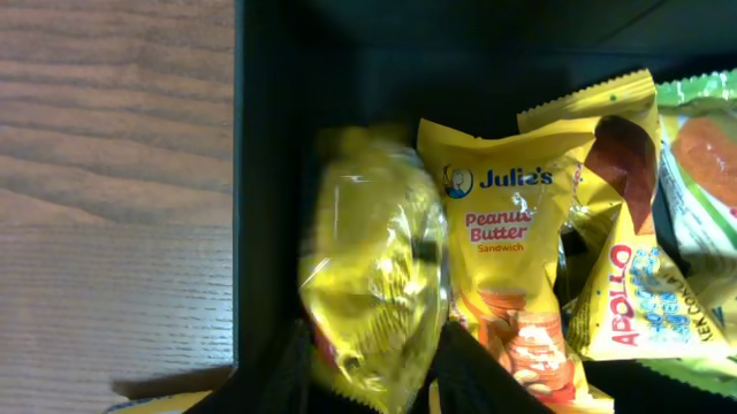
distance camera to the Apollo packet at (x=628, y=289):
0.13 m
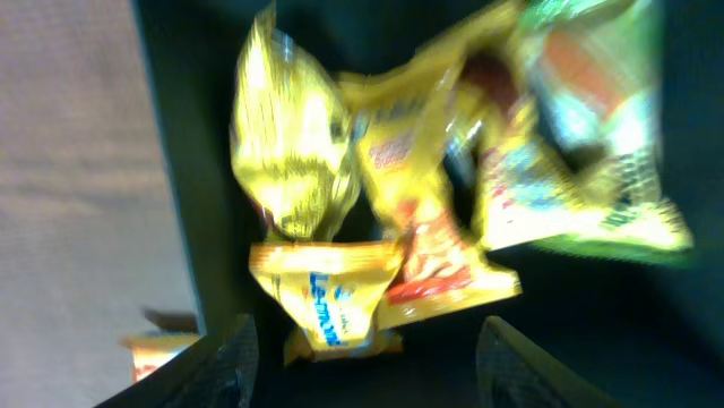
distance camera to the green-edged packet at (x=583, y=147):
0.17 m
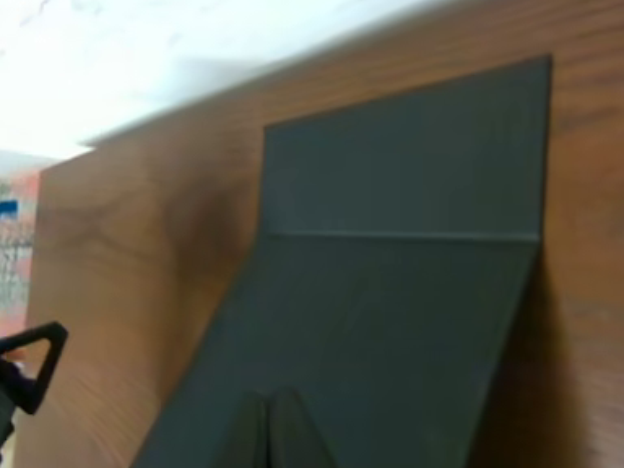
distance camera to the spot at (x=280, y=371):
0.27 m
